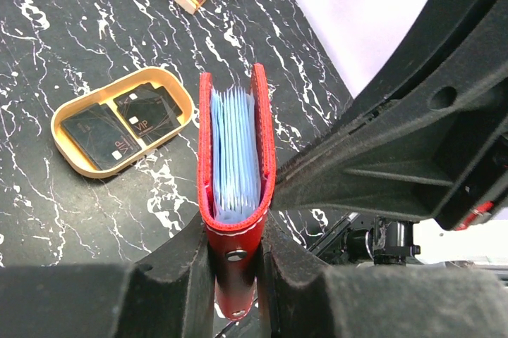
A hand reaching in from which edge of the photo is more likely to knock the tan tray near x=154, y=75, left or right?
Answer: left
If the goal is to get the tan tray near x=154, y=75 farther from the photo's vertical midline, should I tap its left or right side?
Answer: right
